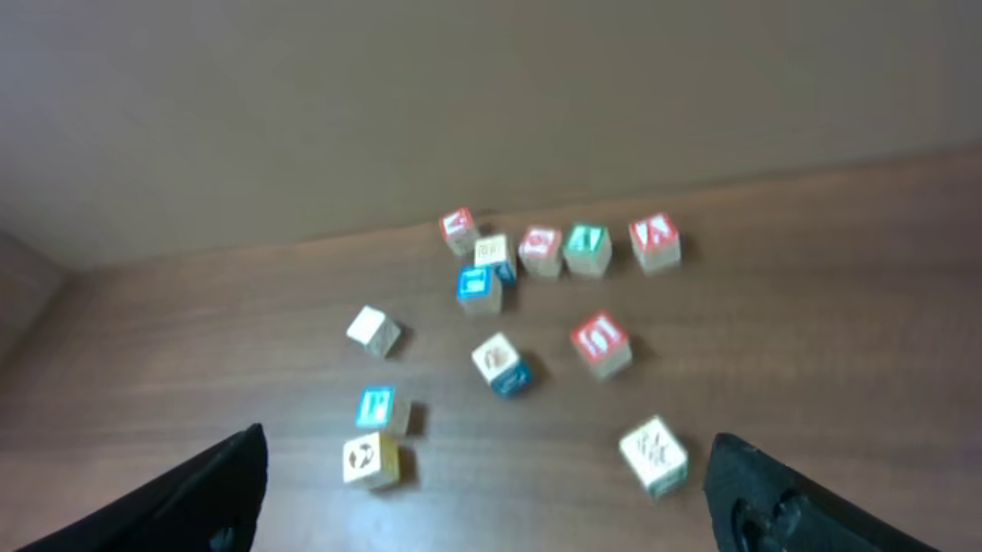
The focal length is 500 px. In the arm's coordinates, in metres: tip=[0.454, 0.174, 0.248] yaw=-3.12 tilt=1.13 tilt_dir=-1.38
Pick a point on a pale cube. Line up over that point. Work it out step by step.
Pale cube: at (655, 454)
Spot straight below the gripper: below the image
Gap right in the image ≈ 0.029 m
Gap up in the image ≈ 0.069 m
Image right, in the arm's axes = (cos(yaw), sin(yaw)) = (cos(-3.12), sin(-3.12)) = (-1.000, -0.022)
Image up, in the arm's axes = (-sin(yaw), cos(yaw)) = (0.022, -1.000)
Move = gap right · image right + gap up · image up = 0.029 · (-1.000, -0.022) + 0.069 · (0.022, -1.000) = (-0.027, -0.070) m
Goal = tip + move = (0.454, 0.174) + (-0.027, -0.070) = (0.427, 0.104) m
Length of the move = √((-0.027)² + (-0.070)²) = 0.075 m
Lined up to begin with (within 0.02 m)? 0.075 ≥ 0.02, so no
